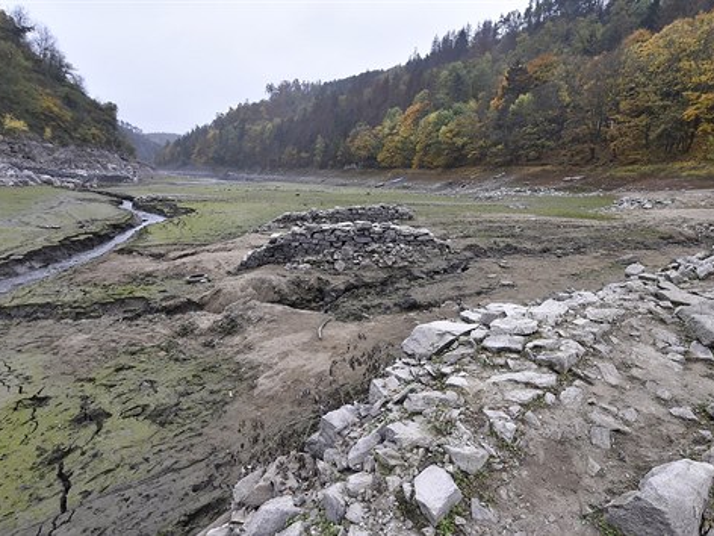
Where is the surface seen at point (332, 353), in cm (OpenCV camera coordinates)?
(-40, 149, 713)

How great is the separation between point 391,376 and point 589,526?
2.37m

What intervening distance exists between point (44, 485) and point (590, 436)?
5894mm

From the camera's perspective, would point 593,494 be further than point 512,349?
No

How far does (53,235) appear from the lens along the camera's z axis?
1757 centimetres

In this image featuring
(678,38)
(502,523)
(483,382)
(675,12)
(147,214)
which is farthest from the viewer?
(675,12)

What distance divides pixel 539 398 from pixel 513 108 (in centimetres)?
5391

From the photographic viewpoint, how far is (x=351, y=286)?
10.8 m

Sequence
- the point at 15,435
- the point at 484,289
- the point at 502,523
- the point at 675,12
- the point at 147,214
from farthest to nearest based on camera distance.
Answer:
the point at 675,12, the point at 147,214, the point at 484,289, the point at 15,435, the point at 502,523

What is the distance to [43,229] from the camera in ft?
61.2

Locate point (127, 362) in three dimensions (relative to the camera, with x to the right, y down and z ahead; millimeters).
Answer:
(-4014, 1680, 7656)

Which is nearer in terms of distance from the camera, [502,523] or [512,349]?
[502,523]

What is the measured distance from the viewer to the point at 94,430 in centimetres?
586

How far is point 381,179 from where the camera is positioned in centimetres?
6754

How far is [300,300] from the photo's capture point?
406 inches

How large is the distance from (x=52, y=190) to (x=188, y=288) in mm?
33029

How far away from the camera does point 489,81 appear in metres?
68.5

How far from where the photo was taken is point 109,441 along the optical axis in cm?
562

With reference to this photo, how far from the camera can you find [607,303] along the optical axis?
5.86m

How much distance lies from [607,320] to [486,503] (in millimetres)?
3577

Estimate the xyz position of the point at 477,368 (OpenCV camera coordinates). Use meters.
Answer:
(1.34, 1.11, 4.32)

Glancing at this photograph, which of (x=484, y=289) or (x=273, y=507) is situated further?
(x=484, y=289)

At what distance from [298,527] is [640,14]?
276 feet
